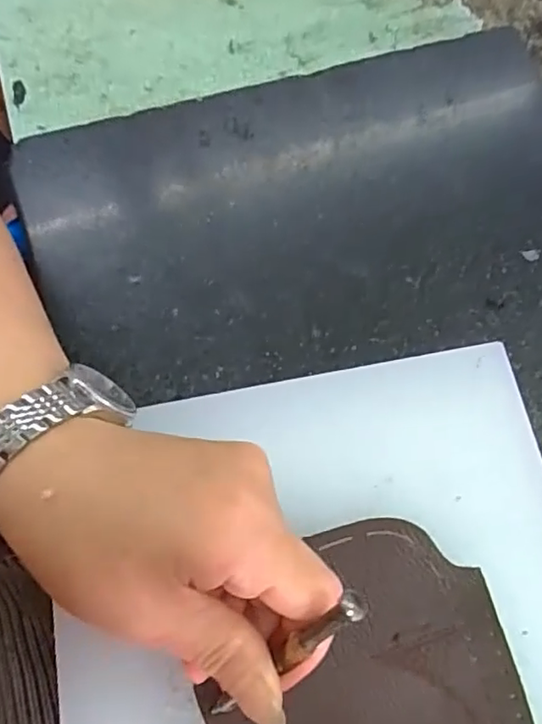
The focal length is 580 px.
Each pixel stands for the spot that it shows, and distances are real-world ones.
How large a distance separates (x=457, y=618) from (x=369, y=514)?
0.161ft

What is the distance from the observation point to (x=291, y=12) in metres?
0.41

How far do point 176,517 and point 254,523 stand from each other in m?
0.02

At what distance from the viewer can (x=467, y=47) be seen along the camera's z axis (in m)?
0.36

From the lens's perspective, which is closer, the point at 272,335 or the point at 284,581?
the point at 284,581

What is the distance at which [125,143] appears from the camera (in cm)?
33.4

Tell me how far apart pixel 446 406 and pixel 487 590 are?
0.07 metres

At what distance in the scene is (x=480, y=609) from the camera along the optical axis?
0.670ft

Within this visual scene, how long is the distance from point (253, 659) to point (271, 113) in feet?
0.94

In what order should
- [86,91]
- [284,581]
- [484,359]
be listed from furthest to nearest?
1. [86,91]
2. [484,359]
3. [284,581]

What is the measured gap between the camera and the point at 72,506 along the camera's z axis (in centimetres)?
16.4

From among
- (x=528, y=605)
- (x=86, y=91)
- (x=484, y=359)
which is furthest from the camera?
(x=86, y=91)

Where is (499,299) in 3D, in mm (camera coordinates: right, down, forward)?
(116, -30, 289)

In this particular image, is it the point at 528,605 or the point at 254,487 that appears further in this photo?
the point at 528,605

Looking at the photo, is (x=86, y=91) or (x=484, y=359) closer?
(x=484, y=359)

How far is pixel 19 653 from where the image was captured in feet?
0.92

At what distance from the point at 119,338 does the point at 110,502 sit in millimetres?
138

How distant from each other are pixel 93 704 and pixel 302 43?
1.294 feet

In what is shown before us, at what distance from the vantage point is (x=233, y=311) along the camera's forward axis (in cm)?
29.3

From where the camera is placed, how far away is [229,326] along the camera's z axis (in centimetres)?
29.0

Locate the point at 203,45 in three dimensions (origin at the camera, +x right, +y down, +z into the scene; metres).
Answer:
(-0.042, -0.204, 0.403)

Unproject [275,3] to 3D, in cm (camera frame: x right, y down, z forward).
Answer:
(0.5, -24.0, 41.7)

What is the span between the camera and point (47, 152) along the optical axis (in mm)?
335
